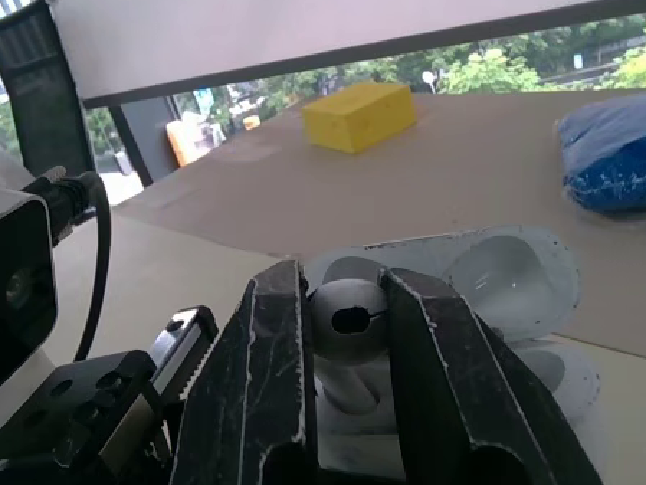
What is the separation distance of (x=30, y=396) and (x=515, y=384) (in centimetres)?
11.7

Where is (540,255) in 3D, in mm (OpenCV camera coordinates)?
(40, 2, 105)

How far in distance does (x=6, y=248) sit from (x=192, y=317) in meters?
0.06

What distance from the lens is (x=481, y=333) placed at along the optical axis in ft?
0.24

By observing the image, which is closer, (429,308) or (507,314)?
(429,308)

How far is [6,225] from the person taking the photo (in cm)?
11.3

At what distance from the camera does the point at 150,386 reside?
0.442 ft

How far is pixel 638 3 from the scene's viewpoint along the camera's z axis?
0.71m

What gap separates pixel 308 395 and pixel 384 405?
0.04 m

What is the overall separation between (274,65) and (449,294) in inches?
41.72

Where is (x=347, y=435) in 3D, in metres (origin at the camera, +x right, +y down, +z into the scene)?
(0.004, 0.036, 0.106)

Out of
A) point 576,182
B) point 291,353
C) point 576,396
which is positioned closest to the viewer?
point 291,353

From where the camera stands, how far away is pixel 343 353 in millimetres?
93

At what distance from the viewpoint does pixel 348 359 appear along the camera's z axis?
9.4 centimetres

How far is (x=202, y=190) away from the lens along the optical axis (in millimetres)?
670

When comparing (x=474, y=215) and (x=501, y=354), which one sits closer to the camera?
(x=501, y=354)

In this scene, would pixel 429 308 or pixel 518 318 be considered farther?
pixel 518 318

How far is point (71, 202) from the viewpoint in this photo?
15.3 cm

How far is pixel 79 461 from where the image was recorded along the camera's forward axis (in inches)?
4.38

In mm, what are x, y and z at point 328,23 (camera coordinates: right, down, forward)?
(10, -383, 969)

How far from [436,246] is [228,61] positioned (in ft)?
3.66

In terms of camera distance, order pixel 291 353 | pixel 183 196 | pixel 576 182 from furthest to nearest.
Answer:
pixel 183 196 > pixel 576 182 > pixel 291 353

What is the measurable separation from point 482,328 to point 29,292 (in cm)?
9.4
